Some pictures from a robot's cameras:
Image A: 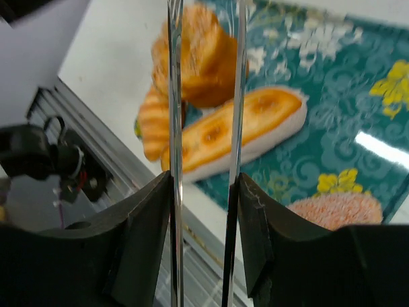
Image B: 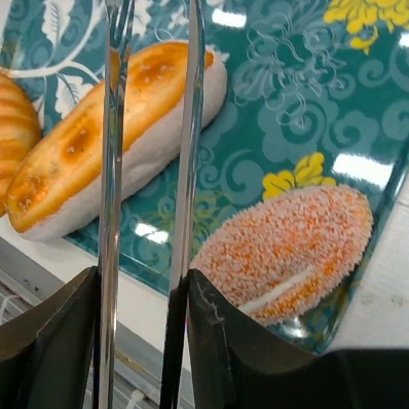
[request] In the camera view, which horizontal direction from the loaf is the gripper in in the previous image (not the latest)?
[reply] left
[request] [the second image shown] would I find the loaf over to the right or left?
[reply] left
